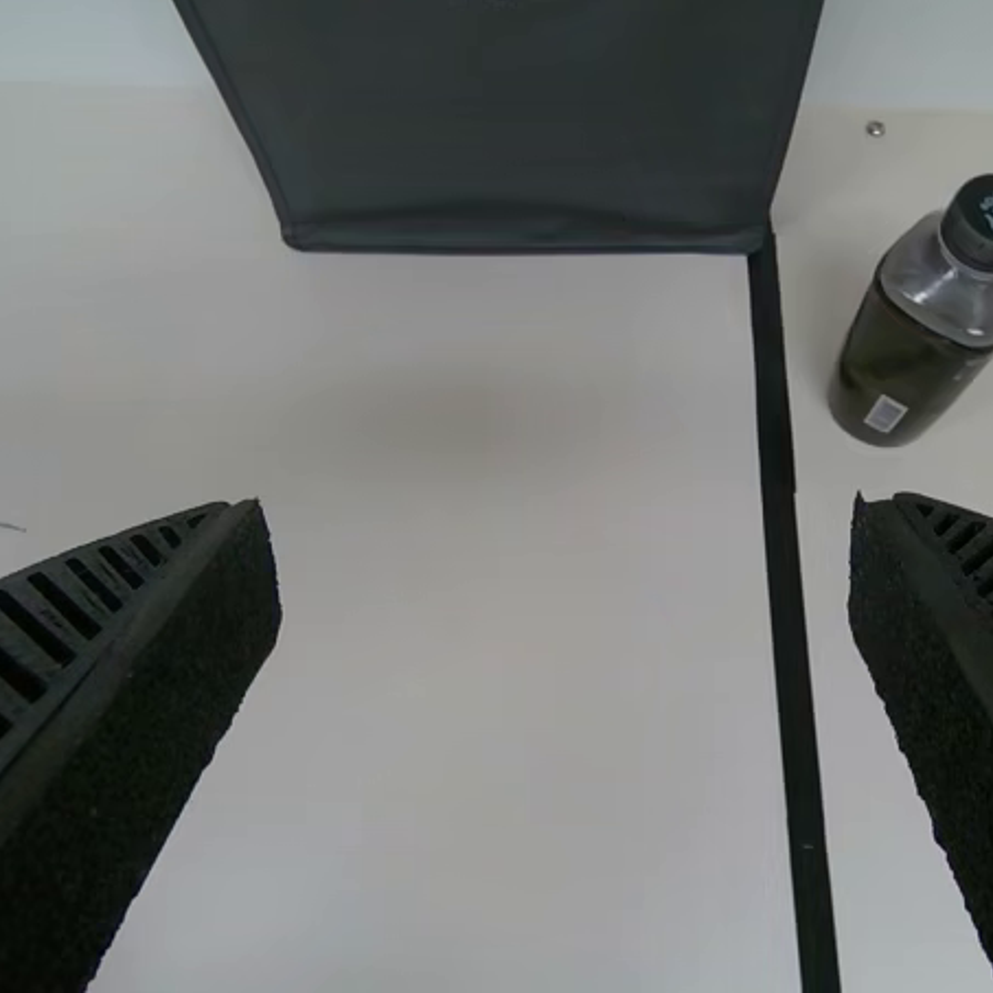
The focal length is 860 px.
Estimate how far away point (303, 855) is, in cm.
38.6
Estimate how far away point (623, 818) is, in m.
0.40
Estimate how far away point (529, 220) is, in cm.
50.9
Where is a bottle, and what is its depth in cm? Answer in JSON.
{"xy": [952, 290], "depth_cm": 37.0}
